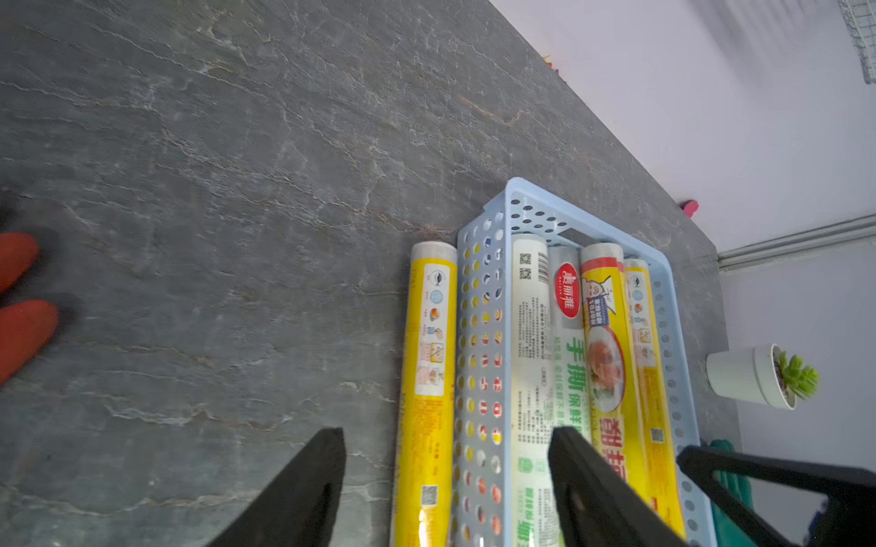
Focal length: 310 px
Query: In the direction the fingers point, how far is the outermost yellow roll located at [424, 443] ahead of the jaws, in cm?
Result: about 6.9 centimetres
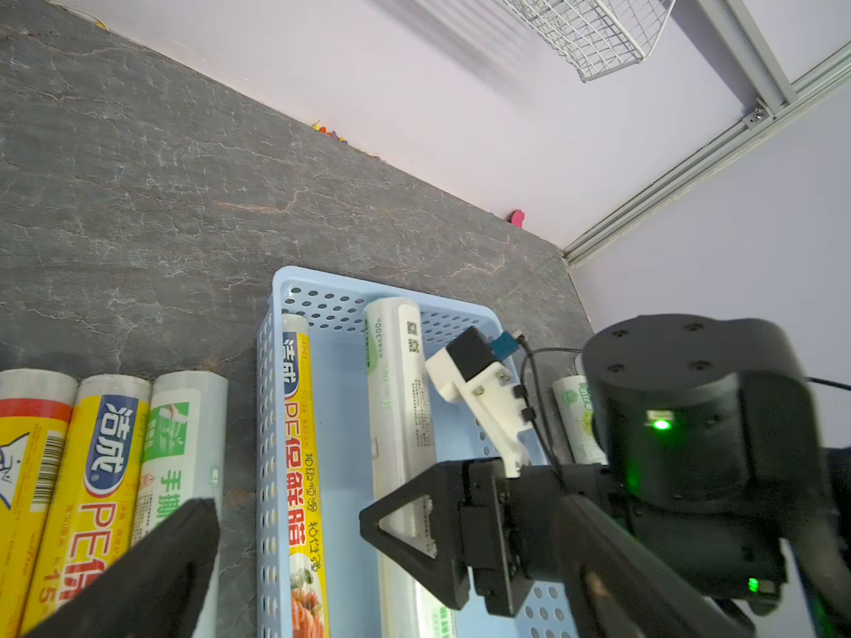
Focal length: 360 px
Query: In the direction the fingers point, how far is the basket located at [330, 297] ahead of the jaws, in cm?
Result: about 22.0 centimetres
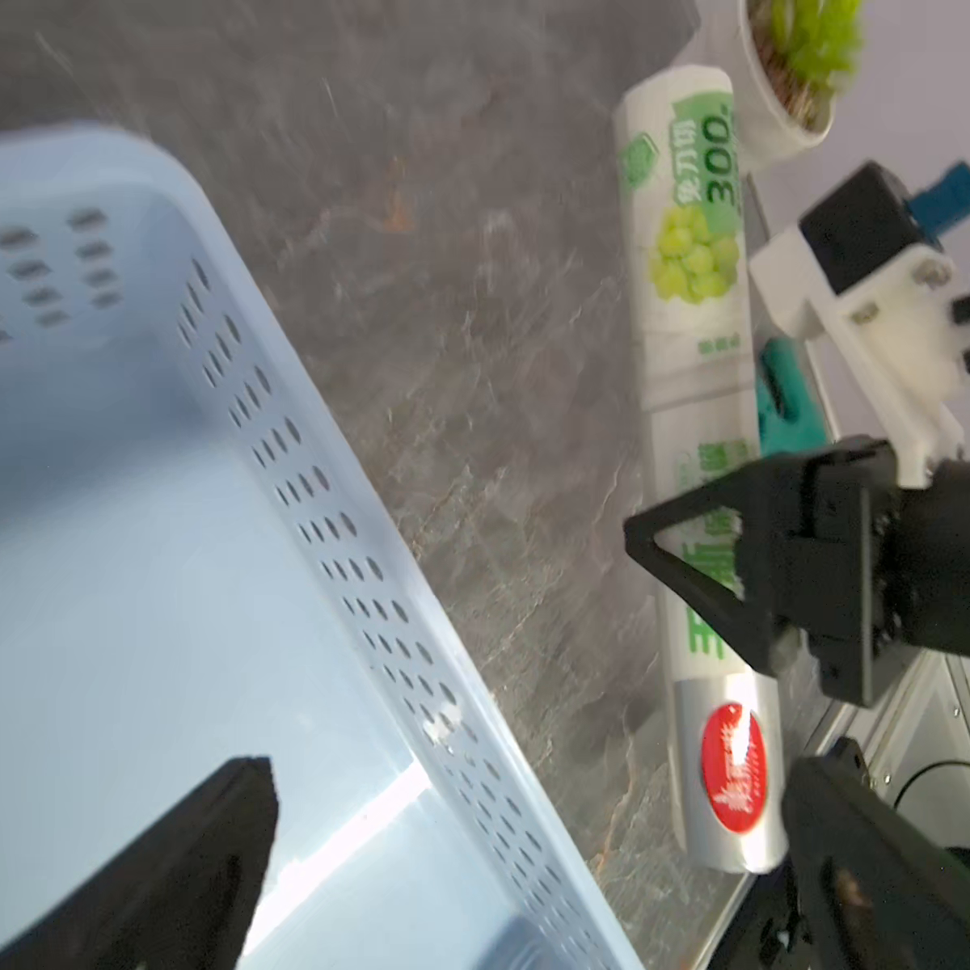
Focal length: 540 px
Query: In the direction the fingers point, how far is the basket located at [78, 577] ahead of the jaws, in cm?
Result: about 8.1 centimetres
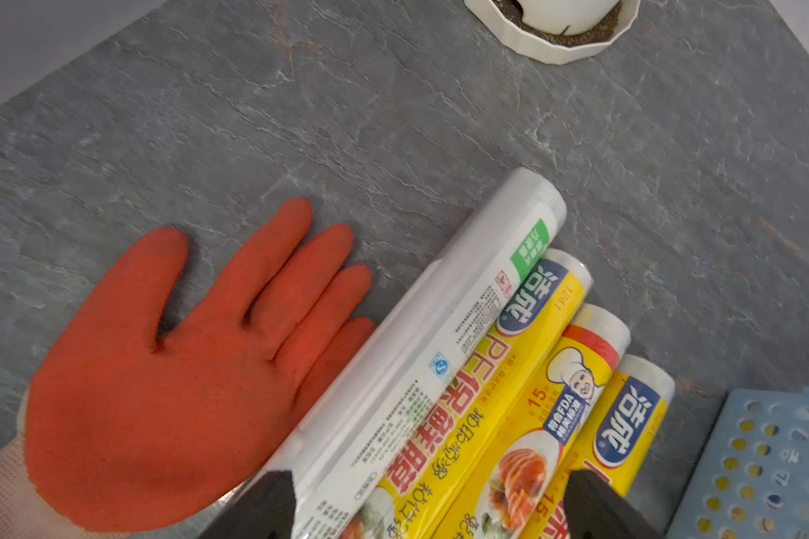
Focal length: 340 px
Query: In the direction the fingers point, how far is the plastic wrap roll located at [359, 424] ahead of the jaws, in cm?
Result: about 5.6 centimetres
